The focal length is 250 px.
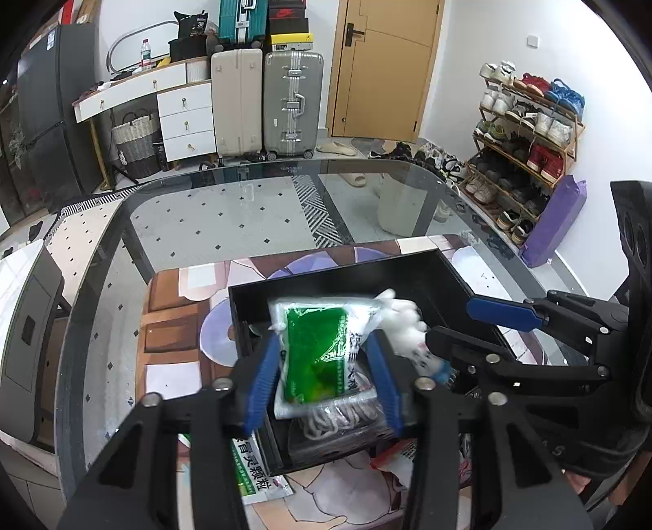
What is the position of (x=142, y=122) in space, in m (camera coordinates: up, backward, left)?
(0.926, -1.049, 1.135)

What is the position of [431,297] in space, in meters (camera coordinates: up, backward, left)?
(-0.024, -0.217, -0.100)

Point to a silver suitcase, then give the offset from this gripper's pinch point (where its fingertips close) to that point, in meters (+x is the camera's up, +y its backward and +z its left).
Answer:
(292, 102), offset (1.028, -1.100, 0.184)

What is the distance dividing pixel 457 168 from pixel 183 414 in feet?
6.500

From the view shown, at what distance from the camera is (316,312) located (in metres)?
0.145

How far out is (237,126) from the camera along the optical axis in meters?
1.278

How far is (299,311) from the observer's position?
145mm

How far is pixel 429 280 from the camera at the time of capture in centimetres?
21.8

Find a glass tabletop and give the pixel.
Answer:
(228, 212)

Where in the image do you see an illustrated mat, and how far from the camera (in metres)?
(171, 310), 0.219 metres

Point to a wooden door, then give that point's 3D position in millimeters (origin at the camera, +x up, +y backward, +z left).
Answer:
(387, 65), at (1714, -1523, -532)

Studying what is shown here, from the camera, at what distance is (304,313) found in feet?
0.475

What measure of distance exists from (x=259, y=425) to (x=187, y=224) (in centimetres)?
109.9

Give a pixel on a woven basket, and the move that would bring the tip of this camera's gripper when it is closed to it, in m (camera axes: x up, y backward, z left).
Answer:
(137, 141), offset (0.879, -0.996, 1.217)

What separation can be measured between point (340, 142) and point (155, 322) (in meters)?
2.015

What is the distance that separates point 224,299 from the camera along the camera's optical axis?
0.237 m

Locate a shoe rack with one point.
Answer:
(526, 135)

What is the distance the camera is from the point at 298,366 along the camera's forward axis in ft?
0.435

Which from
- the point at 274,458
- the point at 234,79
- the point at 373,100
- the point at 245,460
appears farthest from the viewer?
the point at 373,100

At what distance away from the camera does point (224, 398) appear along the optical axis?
0.223 feet

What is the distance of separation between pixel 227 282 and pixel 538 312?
27.6cm

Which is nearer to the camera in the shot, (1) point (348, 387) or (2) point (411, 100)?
(1) point (348, 387)

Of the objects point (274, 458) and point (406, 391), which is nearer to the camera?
point (406, 391)
